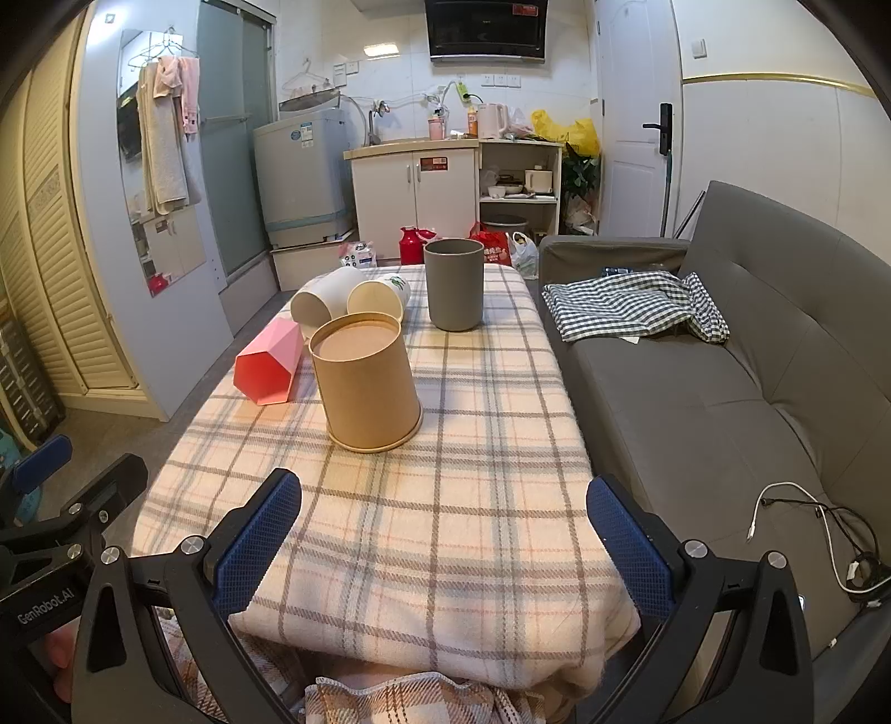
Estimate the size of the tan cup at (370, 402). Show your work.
True size ~ 12.0 cm
Edge pixels: (350, 314), (382, 451)
Size in the image = sqrt((382 - 350)**2 + (451 - 314)**2) = 141 px
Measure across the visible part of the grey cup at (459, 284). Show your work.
True size ~ 6.7 cm
Edge pixels: (426, 286), (483, 283)
Size in the image = sqrt((483 - 426)**2 + (286 - 283)**2) = 57 px
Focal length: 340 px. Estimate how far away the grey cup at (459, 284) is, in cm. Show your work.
Depth = focal length * true size / size in the image = 340 * 6.7 / 57 = 40.0 cm
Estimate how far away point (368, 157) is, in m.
1.597
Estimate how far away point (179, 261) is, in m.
1.065
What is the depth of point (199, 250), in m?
1.189
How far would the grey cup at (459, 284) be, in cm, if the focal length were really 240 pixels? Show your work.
Depth = focal length * true size / size in the image = 240 * 6.7 / 57 = 28.2 cm
